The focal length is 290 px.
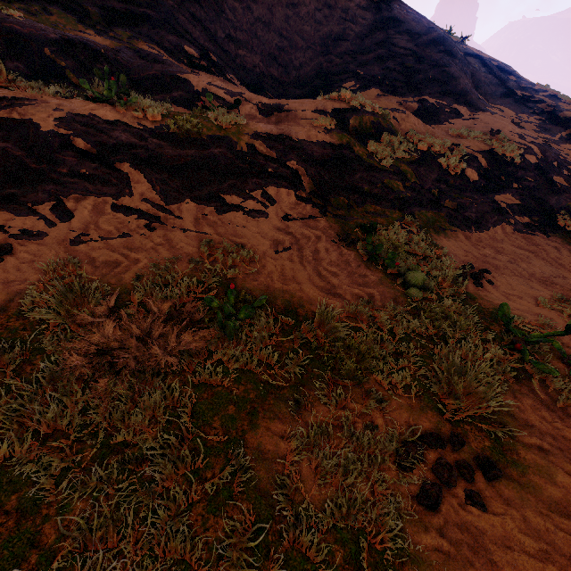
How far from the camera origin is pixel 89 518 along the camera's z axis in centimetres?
160

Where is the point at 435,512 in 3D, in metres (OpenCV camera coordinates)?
(0.98, 1.47, 1.85)

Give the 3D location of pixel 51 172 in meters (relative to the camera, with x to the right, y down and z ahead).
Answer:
(-3.23, -1.55, 3.93)

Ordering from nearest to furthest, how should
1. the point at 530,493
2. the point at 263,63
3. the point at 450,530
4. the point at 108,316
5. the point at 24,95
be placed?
the point at 450,530 → the point at 530,493 → the point at 108,316 → the point at 24,95 → the point at 263,63

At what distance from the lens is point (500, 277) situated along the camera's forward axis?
5.21m

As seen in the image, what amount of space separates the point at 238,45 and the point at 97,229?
10.2 metres

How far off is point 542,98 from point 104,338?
19832 mm

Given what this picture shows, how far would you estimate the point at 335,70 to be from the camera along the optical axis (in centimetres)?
1168

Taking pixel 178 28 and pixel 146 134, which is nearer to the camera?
pixel 146 134

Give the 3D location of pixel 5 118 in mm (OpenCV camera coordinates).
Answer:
(-3913, -2340, 3994)

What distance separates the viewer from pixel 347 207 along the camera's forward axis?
5.80m

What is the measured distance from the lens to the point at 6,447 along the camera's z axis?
5.84ft

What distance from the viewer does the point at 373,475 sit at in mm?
1952

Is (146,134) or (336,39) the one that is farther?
(336,39)

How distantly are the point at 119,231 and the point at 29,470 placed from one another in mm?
2862

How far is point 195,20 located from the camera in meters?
9.00

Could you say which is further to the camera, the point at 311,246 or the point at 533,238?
the point at 533,238

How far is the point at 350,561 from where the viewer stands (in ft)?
5.17

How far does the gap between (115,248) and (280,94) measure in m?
10.3

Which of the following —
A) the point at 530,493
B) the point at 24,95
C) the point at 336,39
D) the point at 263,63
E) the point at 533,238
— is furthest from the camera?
the point at 336,39

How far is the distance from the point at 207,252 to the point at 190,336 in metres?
1.54

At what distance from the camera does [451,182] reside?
7.55 m

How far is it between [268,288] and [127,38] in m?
8.11
